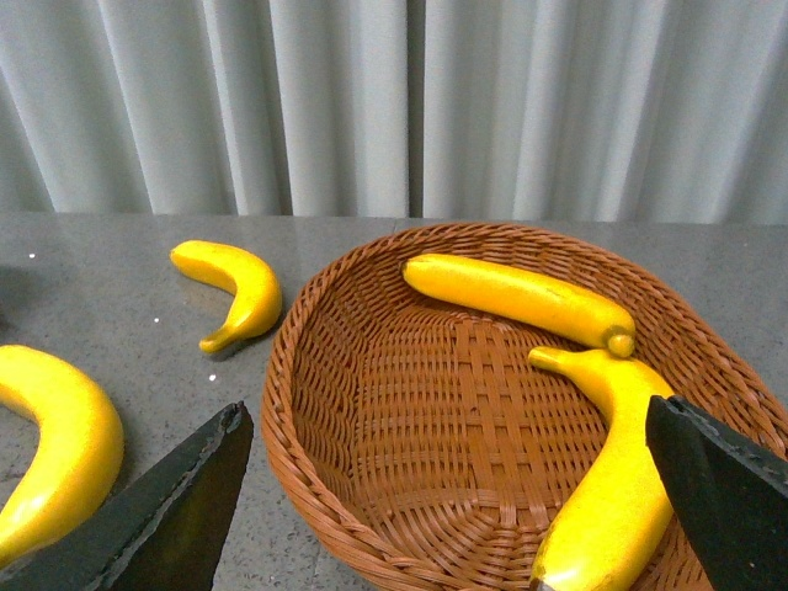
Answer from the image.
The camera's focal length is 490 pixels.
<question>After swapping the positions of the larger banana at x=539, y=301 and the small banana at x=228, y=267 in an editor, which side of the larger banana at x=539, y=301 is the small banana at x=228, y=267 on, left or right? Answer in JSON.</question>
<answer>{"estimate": "right"}</answer>
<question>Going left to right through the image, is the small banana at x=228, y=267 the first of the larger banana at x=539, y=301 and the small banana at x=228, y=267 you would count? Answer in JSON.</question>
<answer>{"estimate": "yes"}</answer>
